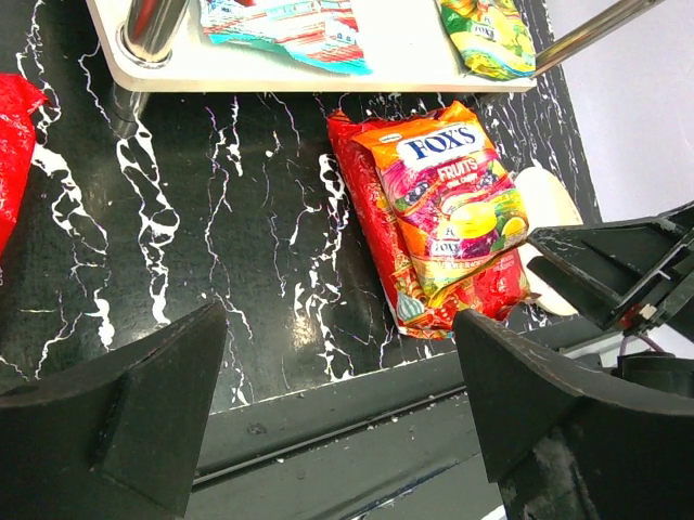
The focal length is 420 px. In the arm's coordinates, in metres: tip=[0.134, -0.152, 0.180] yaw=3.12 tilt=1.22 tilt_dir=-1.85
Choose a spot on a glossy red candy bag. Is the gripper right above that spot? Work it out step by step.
Glossy red candy bag: at (20, 98)
Where the gripper would land: (196, 348)
Error right in the picture ≈ -0.118 m
Error up in the picture ≈ 0.121 m
Picture right, in the arm's axes = (cos(yaw), sin(yaw)) = (cos(3.12), sin(3.12)) = (-1.000, 0.022)
Picture up, in the arm's axes = (-sin(yaw), cos(yaw)) = (-0.022, -1.000)
Move = error right · picture right + error up · picture up = -0.118 · (-1.000, 0.022) + 0.121 · (-0.022, -1.000) = (0.115, -0.124) m
Goal = tip + move = (0.134, -0.152) + (0.115, -0.124) = (0.249, -0.276) m
Distance to move = √(0.115² + (-0.124)²) = 0.169 m
Lined up (within 0.02 m)? 0.169 ≥ 0.02, so no
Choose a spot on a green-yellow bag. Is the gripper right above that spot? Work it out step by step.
Green-yellow bag: at (488, 31)
Where the gripper would land: (196, 348)
Error right in the picture ≈ 0.228 m
Error up in the picture ≈ 0.321 m
Picture right, in the arm's axes = (cos(yaw), sin(yaw)) = (cos(3.12), sin(3.12)) = (-1.000, 0.022)
Picture up, in the arm's axes = (-sin(yaw), cos(yaw)) = (-0.022, -1.000)
Move = error right · picture right + error up · picture up = 0.228 · (-1.000, 0.022) + 0.321 · (-0.022, -1.000) = (-0.235, -0.316) m
Goal = tip + move = (0.134, -0.152) + (-0.235, -0.316) = (-0.101, -0.468) m
Distance to move = √((-0.235)² + (-0.316)²) = 0.394 m
Lined up (within 0.02 m)? 0.394 ≥ 0.02, so no
